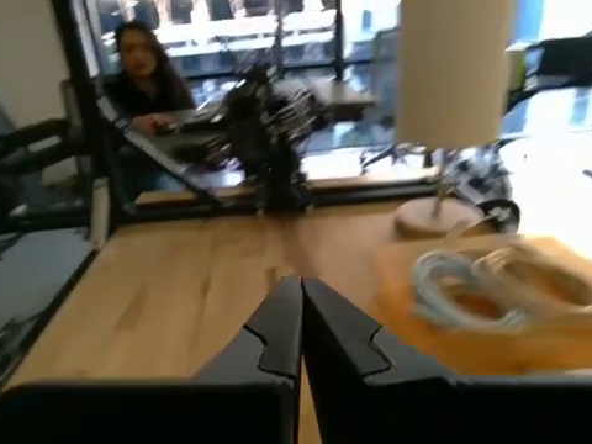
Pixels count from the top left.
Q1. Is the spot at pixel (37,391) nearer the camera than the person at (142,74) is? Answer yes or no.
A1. Yes.

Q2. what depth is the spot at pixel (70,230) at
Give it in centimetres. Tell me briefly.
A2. 83 centimetres or so.

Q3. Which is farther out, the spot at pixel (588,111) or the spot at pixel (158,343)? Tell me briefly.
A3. The spot at pixel (588,111) is the more distant one.

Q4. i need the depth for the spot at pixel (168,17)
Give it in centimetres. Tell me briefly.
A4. 337 centimetres.

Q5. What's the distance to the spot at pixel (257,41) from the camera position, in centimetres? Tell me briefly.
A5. 357 centimetres, roughly.

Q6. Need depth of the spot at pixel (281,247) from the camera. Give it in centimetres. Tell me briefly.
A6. 72 centimetres from the camera.

